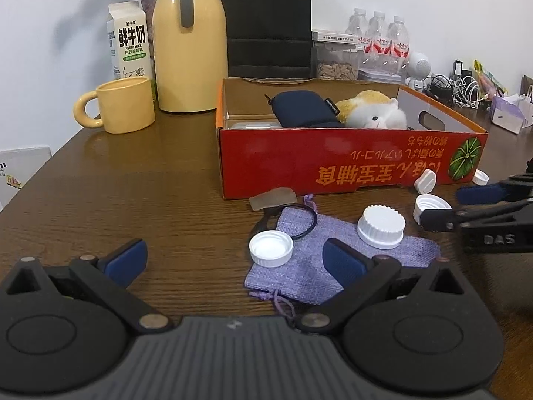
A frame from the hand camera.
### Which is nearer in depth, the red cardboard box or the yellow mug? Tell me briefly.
That would be the red cardboard box.

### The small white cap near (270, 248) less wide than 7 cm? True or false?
true

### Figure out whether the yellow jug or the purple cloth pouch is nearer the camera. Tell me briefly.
Going with the purple cloth pouch.

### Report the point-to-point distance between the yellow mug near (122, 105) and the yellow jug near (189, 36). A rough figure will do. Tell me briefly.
About 16 cm, straight-line.

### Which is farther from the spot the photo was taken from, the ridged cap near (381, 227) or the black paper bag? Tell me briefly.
The black paper bag, it's more distant.

